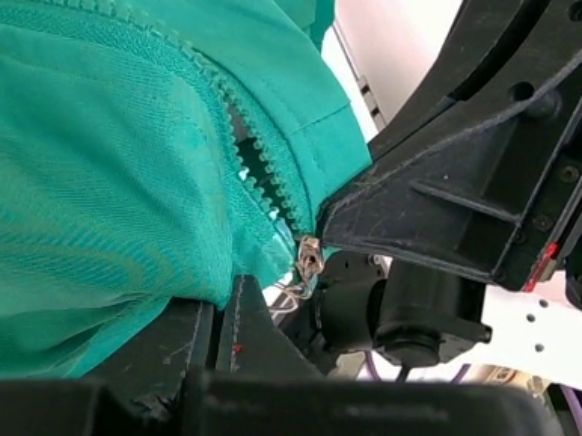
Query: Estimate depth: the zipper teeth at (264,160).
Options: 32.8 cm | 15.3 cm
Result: 15.3 cm
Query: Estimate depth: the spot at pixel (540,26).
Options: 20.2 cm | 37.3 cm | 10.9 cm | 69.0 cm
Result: 20.2 cm
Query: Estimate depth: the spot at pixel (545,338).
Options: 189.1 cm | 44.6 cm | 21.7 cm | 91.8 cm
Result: 44.6 cm
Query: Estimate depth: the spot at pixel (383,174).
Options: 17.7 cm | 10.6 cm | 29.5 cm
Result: 17.7 cm
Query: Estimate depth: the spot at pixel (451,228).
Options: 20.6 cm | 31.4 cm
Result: 20.6 cm
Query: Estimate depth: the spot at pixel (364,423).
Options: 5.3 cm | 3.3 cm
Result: 3.3 cm
